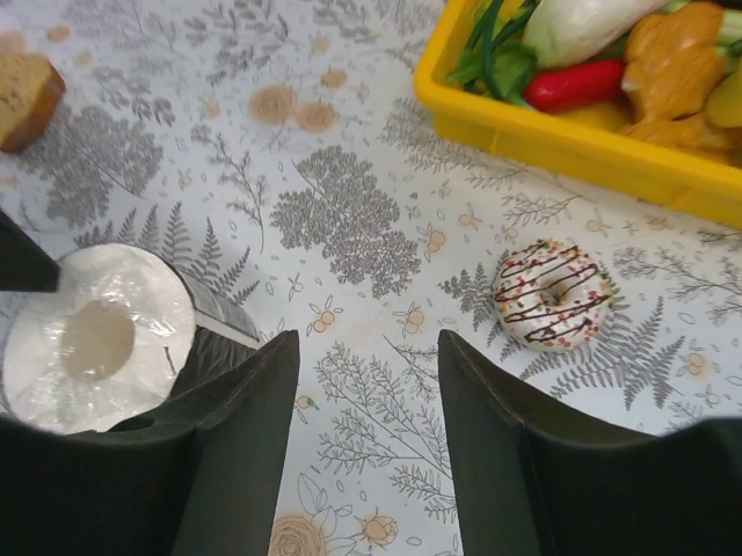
Q: What gripper opening do I need for the white donut (mm)? No need to be exact.
A: Roughly 68 mm.
Q: Which object has the greater depth, the plain white paper towel roll or the bread slice?
A: The bread slice.
